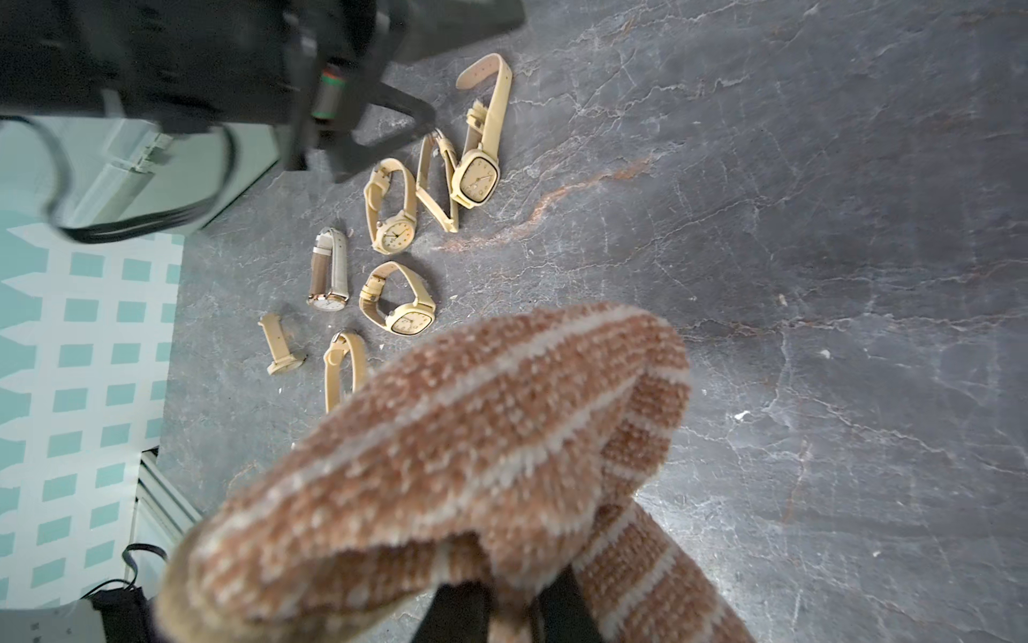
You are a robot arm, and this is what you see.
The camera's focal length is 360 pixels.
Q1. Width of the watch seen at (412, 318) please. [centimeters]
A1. ~4.9 cm

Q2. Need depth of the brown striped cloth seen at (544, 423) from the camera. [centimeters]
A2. ~5.8 cm

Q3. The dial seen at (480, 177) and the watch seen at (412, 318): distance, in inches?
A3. ~4.4 in

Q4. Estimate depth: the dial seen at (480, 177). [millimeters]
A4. ~268 mm

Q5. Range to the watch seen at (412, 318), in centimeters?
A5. ~28.5 cm

